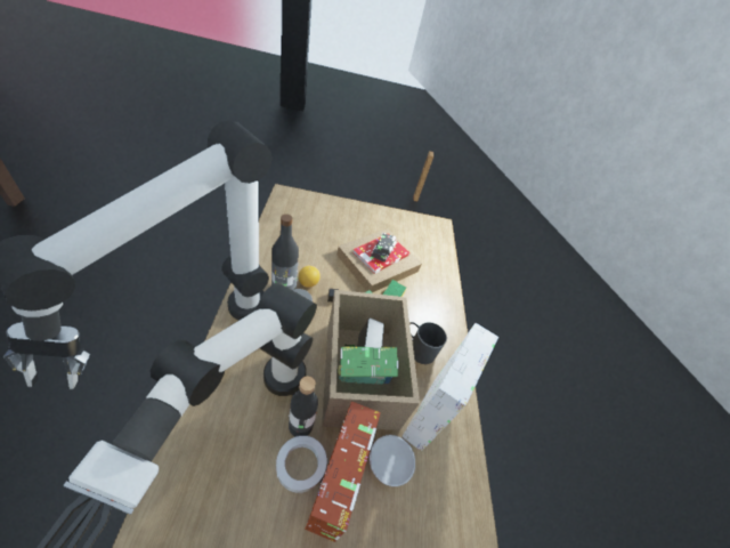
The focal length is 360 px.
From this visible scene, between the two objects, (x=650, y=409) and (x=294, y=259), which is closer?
(x=294, y=259)

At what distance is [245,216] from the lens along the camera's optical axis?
0.796 metres

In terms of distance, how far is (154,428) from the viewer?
0.555 metres

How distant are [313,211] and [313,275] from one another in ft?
1.313

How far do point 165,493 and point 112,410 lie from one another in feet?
3.182

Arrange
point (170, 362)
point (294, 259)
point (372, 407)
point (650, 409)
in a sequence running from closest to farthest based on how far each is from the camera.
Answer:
point (170, 362) → point (372, 407) → point (294, 259) → point (650, 409)

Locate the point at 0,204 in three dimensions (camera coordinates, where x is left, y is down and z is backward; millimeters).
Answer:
(2111, -400, -2078)

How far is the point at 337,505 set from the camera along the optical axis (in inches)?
25.38

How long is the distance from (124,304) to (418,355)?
61.51 inches

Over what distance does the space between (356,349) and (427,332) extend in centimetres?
34.2

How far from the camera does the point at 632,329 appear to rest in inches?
93.56

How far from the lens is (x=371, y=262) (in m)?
1.217

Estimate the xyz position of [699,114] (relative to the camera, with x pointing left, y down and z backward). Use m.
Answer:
(-1.905, -0.906, -2.042)

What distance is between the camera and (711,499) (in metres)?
1.698

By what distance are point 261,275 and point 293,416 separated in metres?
0.368

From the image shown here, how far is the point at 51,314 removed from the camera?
63.7 cm

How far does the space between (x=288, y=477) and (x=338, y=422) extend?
160mm

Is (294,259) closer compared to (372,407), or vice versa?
(372,407)

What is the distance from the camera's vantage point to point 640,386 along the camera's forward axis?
2070mm

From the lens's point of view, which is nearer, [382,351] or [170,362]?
[170,362]

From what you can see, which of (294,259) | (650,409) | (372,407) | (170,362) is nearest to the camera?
(170,362)

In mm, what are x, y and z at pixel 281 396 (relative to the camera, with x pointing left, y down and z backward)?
(215, 314, -919)

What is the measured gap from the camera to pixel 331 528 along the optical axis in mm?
647
